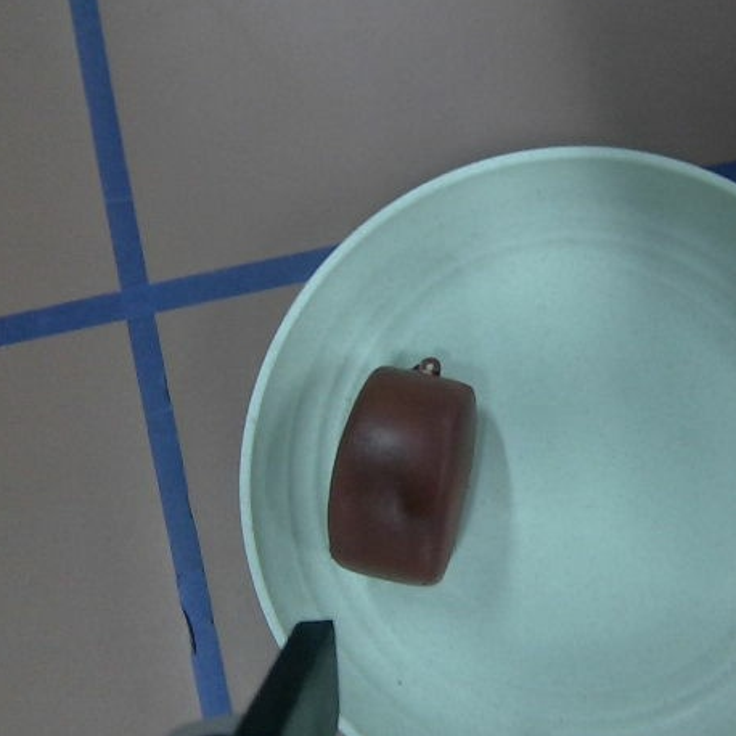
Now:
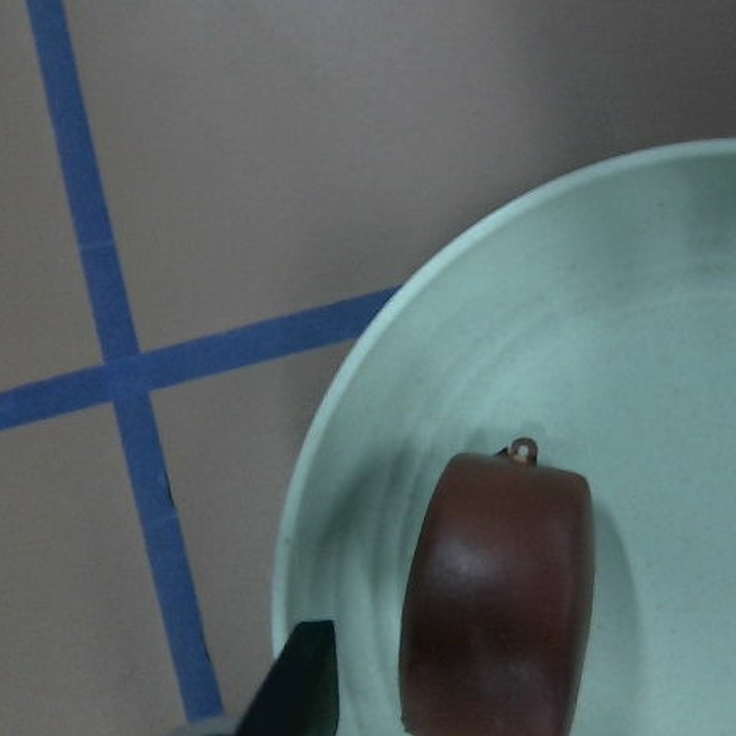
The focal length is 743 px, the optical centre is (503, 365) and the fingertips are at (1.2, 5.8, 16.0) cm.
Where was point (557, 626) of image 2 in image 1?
[438, 484]
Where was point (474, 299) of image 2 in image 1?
[398, 254]
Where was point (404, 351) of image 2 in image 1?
[344, 290]
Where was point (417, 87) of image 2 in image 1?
[367, 92]
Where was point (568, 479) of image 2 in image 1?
[458, 388]
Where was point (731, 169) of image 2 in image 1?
[589, 169]
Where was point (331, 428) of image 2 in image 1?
[289, 342]
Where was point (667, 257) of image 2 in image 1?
[545, 231]
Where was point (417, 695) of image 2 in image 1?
[338, 531]
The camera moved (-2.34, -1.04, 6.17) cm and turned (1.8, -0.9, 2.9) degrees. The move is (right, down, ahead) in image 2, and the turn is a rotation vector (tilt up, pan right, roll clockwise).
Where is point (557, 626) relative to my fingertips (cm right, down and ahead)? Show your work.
In image 1: (438, 484)
Lens distortion: small
With the camera's turn undone = (438, 484) rotated by (-1.8, 0.9, -2.9) degrees = (456, 511)
Shift in y = 511 - 626 = -115 px
Pixels from centre = 511 - 365 = 146 px
Depth = (focal length · move down - pixels from centre · move ahead) / shift = (743 · (-1.04) - 146 · 6.17) / (-115) = (-772.72 - 900.82) / (-115) = -1673.54 / (-115) = 14.6 cm
Right of the camera = (x - centre x) · depth / focal length = (557 - 503) · 14.6 / 743 = 1.1 cm
Down from the camera = (y - centre y) · depth / focal length = (626 - 365) · 14.6 / 743 = 5.1 cm
From the fingertips = (right, down, depth) - fingertips = (1.1, 5.1, 14.6) - (1.2, 5.8, 16.0) = (-0.1, -0.7, -1.4) cm
Would closing now pinch that exact spot? yes
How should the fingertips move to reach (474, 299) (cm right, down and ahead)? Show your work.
In image 1: (398, 254)
Lens distortion: small
With the camera's turn undone = (398, 254) rotated by (-1.8, 0.9, -2.9) degrees = (405, 283)
Shift in x = 405 - 474 = -69 px
Pixels from centre = 405 - 503 = -98 px
Depth = (focal length · move right - pixels from centre · move ahead) / shift = (743 · (-2.34) - (-98) · 6.17) / (-69) = (-1738.62 - (-604.66)) / (-69) = -1133.96 / (-69) = 16.4 cm
Right of the camera = (x - centre x) · depth / focal length = (474 - 503) · 16.4 / 743 = -0.6 cm
Down from the camera = (y - centre y) · depth / focal length = (299 - 365) · 16.4 / 743 = -1.5 cm
From the fingertips = (right, down, depth) - fingertips = (-0.6, -1.5, 16.4) - (1.2, 5.8, 16.0) = (-1.8, -7.3, 0.4) cm
Would closing now pinch that exact spot? no
